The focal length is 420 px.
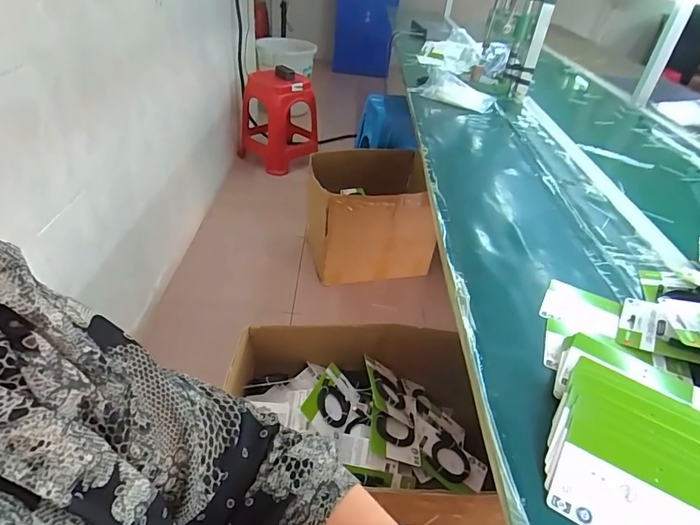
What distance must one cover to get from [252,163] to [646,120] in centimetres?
190.9

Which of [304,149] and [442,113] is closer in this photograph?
[442,113]

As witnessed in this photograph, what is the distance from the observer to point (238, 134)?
2.456 meters

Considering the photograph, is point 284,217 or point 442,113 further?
point 284,217

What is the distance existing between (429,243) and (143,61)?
1.163 meters

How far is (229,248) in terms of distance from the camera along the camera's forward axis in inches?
90.45

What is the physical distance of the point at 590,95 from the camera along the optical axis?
198.5 centimetres

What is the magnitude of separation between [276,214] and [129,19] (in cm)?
120.4

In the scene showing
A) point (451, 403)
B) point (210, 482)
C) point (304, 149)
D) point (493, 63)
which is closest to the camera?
point (210, 482)

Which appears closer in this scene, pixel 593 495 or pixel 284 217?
pixel 593 495

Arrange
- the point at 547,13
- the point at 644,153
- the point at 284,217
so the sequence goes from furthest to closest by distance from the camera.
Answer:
the point at 284,217, the point at 547,13, the point at 644,153

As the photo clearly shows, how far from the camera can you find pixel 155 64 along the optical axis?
1.357 meters

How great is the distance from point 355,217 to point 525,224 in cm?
81.9

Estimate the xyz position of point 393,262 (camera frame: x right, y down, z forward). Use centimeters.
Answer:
(17.9, -0.1, 176.1)

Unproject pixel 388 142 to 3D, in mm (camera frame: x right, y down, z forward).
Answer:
(182, -576, 2024)

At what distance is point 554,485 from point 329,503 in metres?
0.257

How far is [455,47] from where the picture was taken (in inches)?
85.76

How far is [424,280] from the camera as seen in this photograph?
1811mm

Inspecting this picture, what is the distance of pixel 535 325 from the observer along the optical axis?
2.017 ft

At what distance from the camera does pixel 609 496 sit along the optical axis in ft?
1.347

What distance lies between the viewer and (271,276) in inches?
84.93

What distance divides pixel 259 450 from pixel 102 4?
3.920ft

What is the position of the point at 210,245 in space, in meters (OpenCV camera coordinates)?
(-0.767, -0.093, 2.321)
